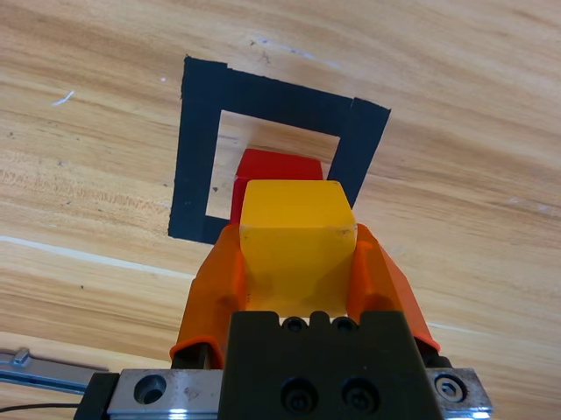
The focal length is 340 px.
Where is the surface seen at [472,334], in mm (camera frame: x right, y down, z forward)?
(138, 85, 245)

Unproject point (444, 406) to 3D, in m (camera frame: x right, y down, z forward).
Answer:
(0.035, 0.041, 0.073)

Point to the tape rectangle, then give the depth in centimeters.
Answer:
(197,149), 18.2 centimeters

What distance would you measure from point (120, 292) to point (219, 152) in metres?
0.13

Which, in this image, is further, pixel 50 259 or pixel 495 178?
pixel 50 259

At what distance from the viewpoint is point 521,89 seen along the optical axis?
0.536 feet

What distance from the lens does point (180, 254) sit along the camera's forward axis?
0.22 meters

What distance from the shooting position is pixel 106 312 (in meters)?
0.24

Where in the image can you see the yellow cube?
(297,229)

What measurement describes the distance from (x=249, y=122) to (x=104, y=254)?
0.13m

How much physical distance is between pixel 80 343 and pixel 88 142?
16.6 centimetres

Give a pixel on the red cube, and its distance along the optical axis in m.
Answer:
(276, 167), 0.165 m

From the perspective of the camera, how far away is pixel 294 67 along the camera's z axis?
0.16 metres

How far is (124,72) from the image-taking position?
0.540ft

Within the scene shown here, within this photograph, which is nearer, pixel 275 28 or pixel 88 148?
pixel 275 28

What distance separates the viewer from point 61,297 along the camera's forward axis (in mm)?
238

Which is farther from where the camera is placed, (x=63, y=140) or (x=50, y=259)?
(x=50, y=259)

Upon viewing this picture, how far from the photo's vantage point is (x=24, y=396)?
0.29 meters

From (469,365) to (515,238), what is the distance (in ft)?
0.38

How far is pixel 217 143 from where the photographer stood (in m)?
0.18
